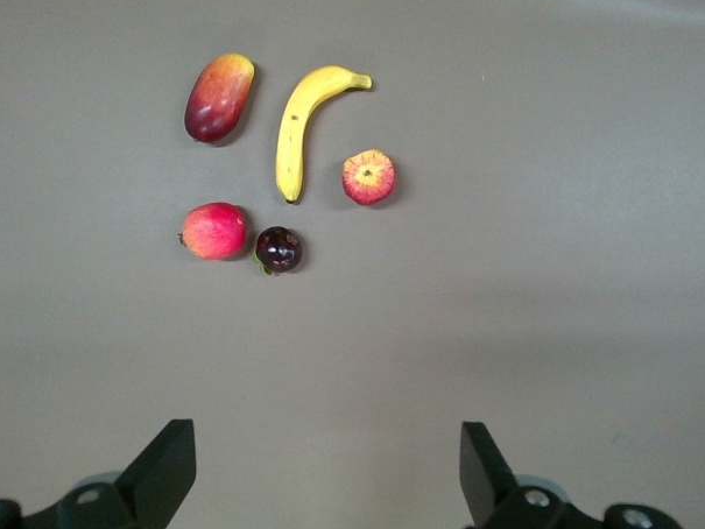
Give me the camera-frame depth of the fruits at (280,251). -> about 0.577 meters
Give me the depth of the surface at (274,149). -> about 0.620 meters
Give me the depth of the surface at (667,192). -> about 0.594 meters
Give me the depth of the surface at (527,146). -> about 0.600 meters
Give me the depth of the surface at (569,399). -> about 0.621 meters
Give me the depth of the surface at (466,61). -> about 0.597 meters
